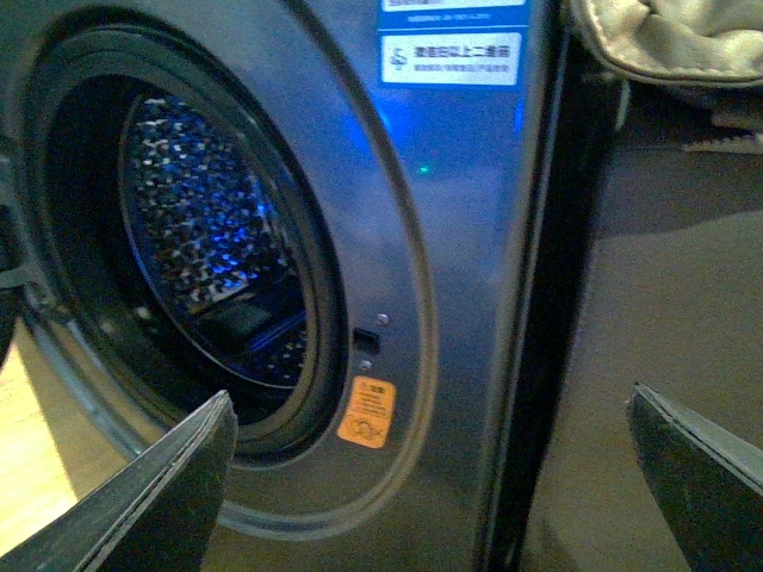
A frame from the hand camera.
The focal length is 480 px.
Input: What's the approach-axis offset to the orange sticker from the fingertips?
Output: 0.166 metres.
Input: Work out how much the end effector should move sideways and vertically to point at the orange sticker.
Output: Left 0.018 metres, down 0.166 metres.
